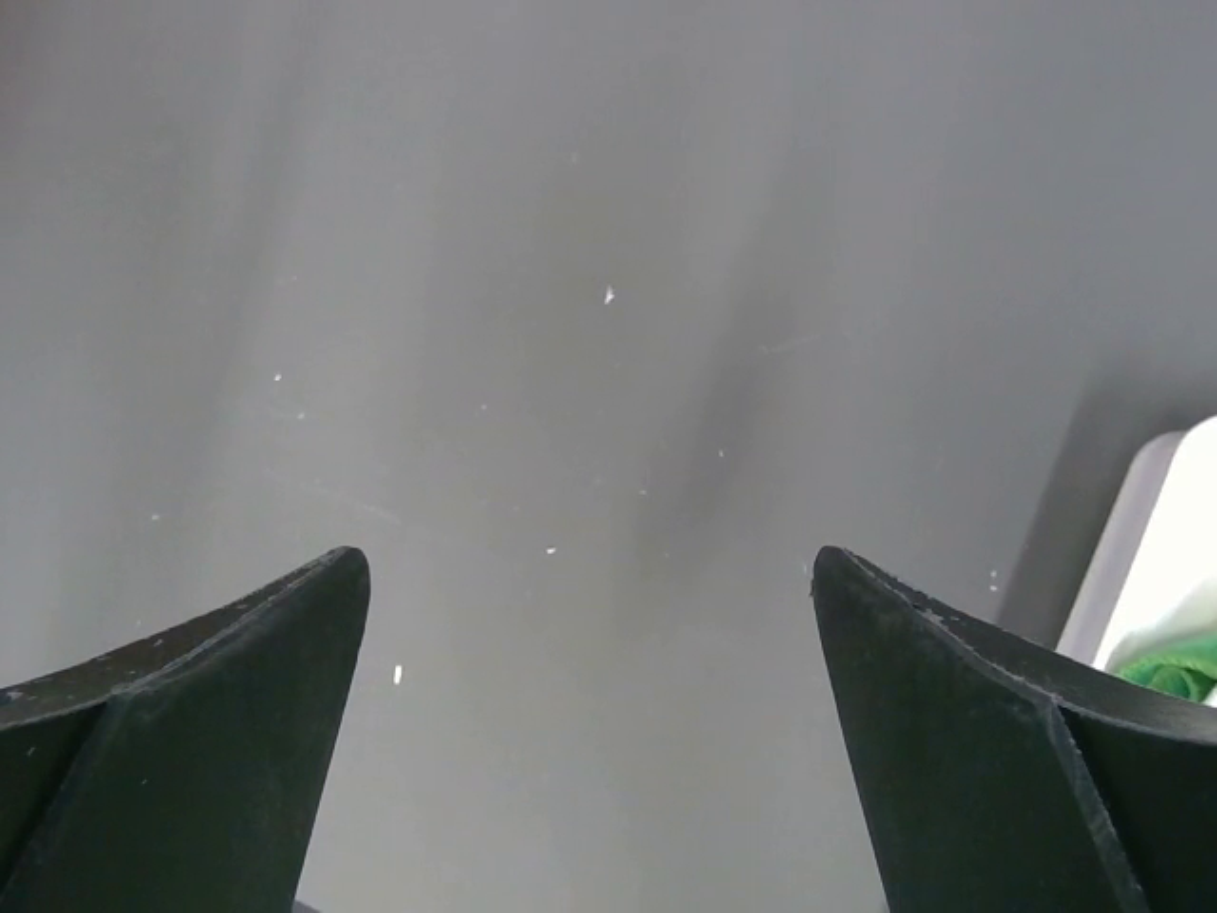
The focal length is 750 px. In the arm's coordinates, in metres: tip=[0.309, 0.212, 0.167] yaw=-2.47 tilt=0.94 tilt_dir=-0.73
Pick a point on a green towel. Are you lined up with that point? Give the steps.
Green towel: at (1181, 670)
Spot straight below the gripper: (677, 530)
Offset right in the image ≈ 0.161 m
Offset up in the image ≈ -0.039 m
Image right, in the arm's axes = (cos(yaw), sin(yaw)) = (cos(-2.47), sin(-2.47)) = (-0.783, -0.622)
Image up, in the arm's axes = (-sin(yaw), cos(yaw)) = (0.622, -0.783)
Move = offset right × image right + offset up × image up = 0.161 × (-0.783, -0.622) + (-0.039) × (0.622, -0.783) = (-0.150, -0.070) m
Goal = tip + move = (0.309, 0.212) + (-0.150, -0.070) = (0.159, 0.142) m
Distance to move = √((-0.150)² + (-0.070)²) = 0.166 m
Lined up (within 0.02 m)? 0.166 ≥ 0.02, so no
